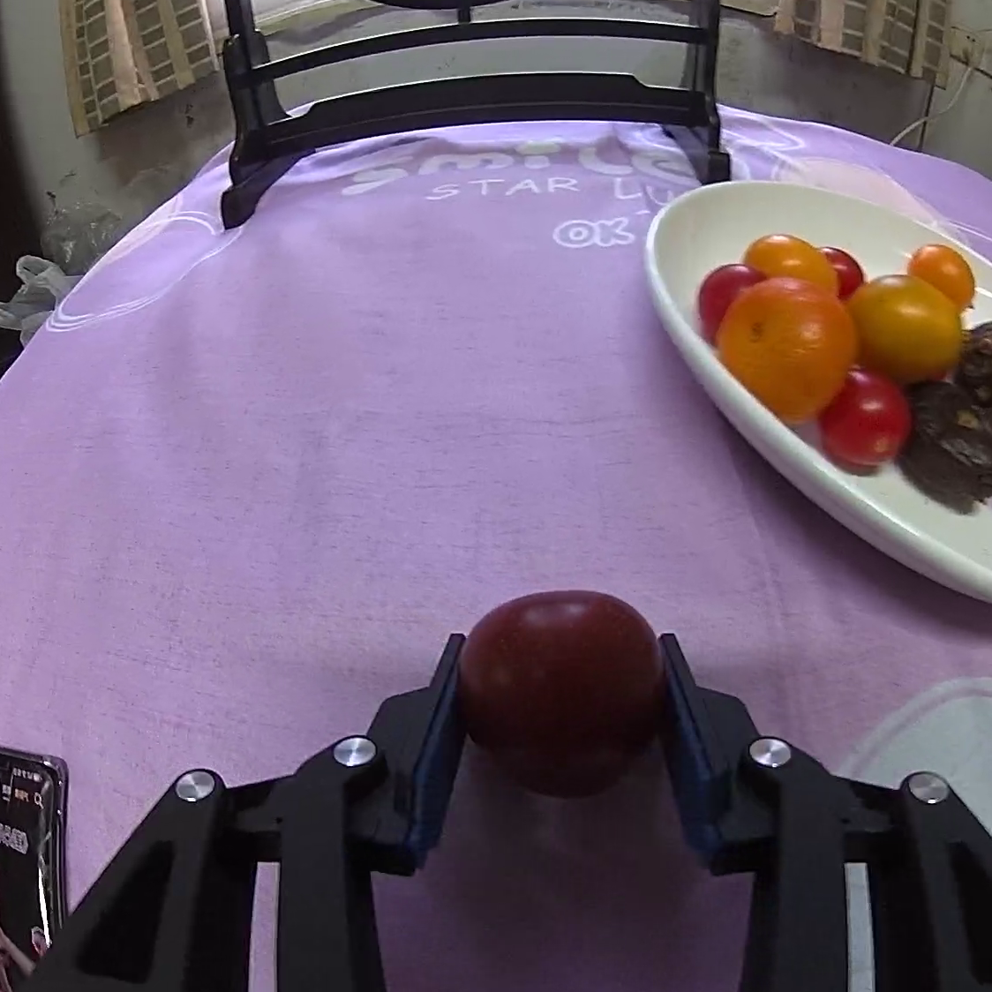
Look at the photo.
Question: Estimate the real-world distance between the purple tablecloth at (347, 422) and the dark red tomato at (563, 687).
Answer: Going straight from the purple tablecloth at (347, 422) to the dark red tomato at (563, 687) covers 12.5 cm.

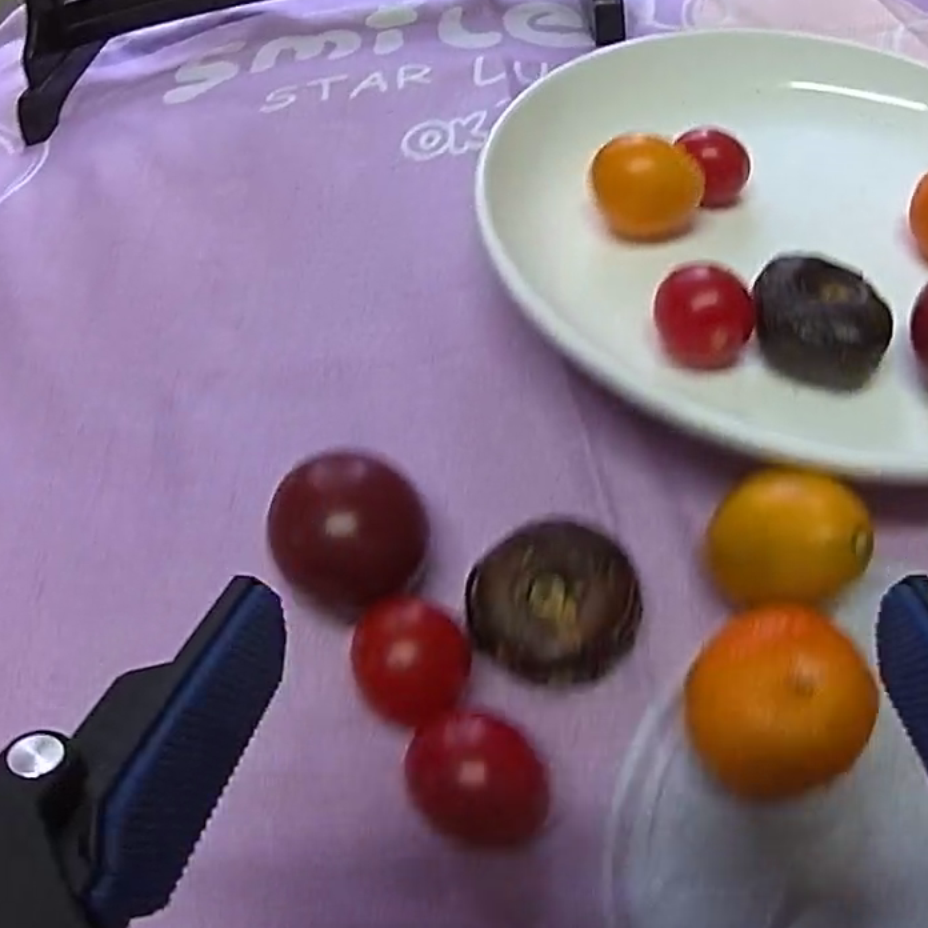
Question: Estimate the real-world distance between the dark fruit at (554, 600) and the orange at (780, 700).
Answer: Going straight from the dark fruit at (554, 600) to the orange at (780, 700) covers 5.8 cm.

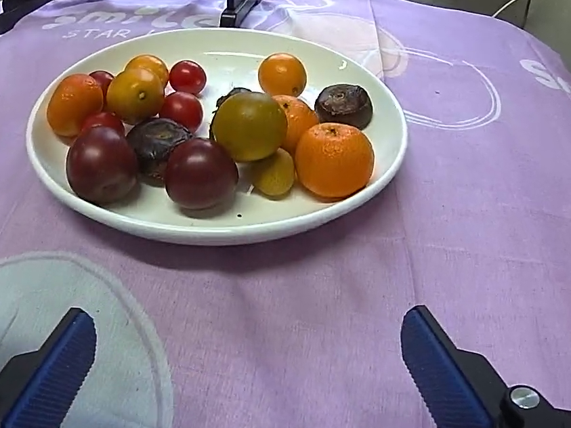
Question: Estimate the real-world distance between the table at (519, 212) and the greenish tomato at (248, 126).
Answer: Going straight from the table at (519, 212) to the greenish tomato at (248, 126) covers 18.8 cm.

